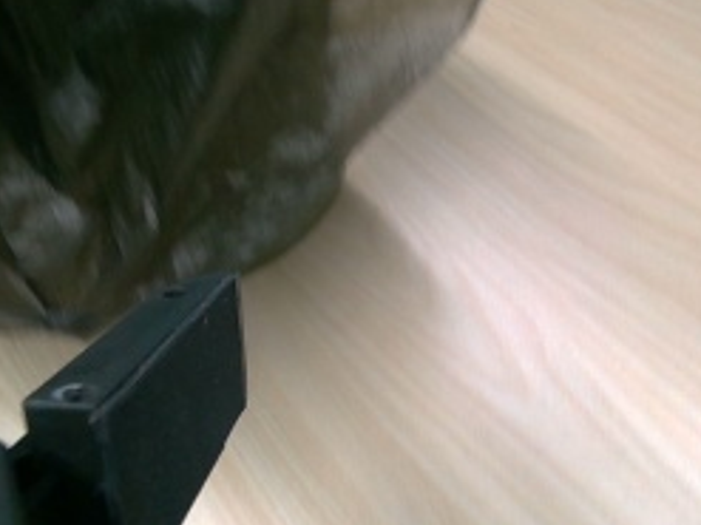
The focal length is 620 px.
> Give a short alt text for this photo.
Black gripper beside a dark, crinkled bag
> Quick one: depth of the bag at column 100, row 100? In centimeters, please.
approximately 18.9 cm
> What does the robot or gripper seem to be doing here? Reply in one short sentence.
It seems to be reaching toward or handling a dark plastic bag.
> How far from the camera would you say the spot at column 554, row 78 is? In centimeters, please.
approximately 36.0 cm
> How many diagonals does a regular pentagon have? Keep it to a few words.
Five diagonals
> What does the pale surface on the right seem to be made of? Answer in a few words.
Light wood or wood laminate
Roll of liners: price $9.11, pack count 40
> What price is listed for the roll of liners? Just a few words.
$9.11
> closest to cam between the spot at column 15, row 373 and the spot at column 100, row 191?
the spot at column 100, row 191
